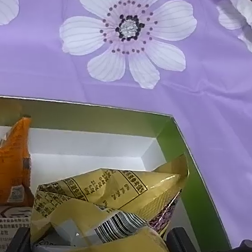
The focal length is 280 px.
Q1. Guess how far the crumpled yellow snack packet seen at (107, 209) is from the lens. Use a full sentence.
A1. Along the camera's viewing axis, the crumpled yellow snack packet seen at (107, 209) is 4.3 in out.

Q2. Guess how far the green box seen at (167, 119) is from the lens. Use a full sentence.
A2. The range from the camera to the green box seen at (167, 119) is 10.8 in.

Q3. What's the camera's distance to the spot at pixel (197, 126)? Use a full sentence.
A3. The distance between the lens and the spot at pixel (197, 126) is 16.1 in.

Q4. What depth would a depth sensor at the camera report for the spot at pixel (230, 107)? Use a full sentence.
A4. In this image, the depth of the spot at pixel (230, 107) is roughly 20.0 in.

Q5. How far is the crumpled yellow snack packet seen at (107, 209) located from the green box seen at (167, 119)? Use a full sentence.
A5. The crumpled yellow snack packet seen at (107, 209) and the green box seen at (167, 119) sit about 7.0 in from each other.

Q6. Is the spot at pixel (84, 3) further away from the camera than the spot at pixel (16, 194)?
A6. Yes

Q7. What's the range from the camera to the spot at pixel (166, 108)? Use a full sentence.
A7. From the viewpoint of this photo, the spot at pixel (166, 108) is 15.9 in away.

Q8. I need to know: is the spot at pixel (223, 200) nearer the camera than the spot at pixel (212, 206) is?
A8. No

